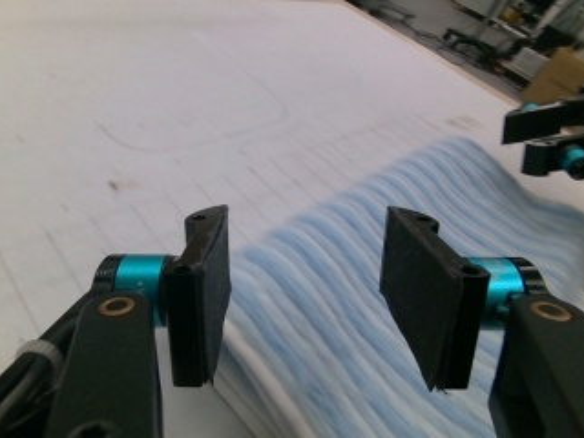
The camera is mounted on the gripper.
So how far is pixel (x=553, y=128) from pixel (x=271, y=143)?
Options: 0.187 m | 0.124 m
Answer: 0.187 m
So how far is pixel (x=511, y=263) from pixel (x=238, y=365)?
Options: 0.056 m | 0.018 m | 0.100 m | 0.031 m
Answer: 0.100 m
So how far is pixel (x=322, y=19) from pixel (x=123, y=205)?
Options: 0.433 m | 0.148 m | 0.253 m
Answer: 0.433 m
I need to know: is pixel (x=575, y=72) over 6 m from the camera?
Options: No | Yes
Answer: No
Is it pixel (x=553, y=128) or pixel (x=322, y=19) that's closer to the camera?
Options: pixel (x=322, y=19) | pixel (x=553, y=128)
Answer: pixel (x=553, y=128)
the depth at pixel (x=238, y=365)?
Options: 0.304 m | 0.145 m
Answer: 0.145 m
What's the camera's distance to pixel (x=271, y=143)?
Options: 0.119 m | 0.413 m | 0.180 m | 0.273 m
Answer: 0.273 m
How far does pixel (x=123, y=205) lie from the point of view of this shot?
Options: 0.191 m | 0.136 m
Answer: 0.191 m
